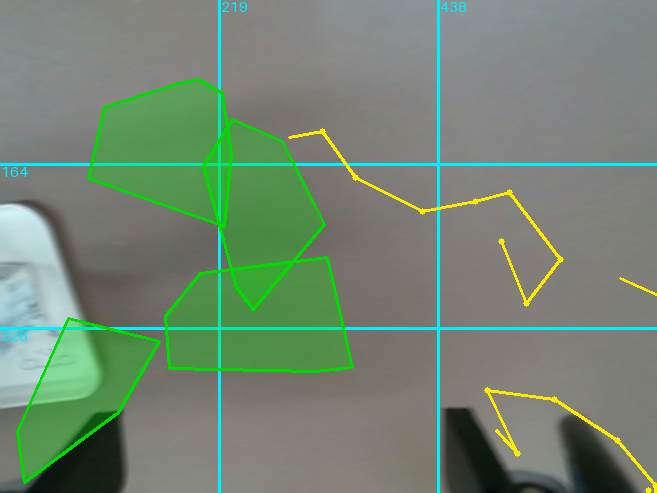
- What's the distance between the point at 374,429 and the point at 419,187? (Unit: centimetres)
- ~26.8 cm
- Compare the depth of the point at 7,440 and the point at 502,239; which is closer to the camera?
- the point at 502,239
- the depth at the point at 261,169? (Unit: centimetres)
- ~48.9 cm
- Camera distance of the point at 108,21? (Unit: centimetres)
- ~44.9 cm
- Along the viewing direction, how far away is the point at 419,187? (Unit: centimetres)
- ~48.7 cm
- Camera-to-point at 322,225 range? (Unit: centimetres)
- ~50.6 cm
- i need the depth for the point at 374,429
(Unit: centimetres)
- ~58.8 cm
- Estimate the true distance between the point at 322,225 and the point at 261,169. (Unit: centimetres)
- ~7.6 cm
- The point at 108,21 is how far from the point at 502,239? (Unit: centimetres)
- ~39.7 cm
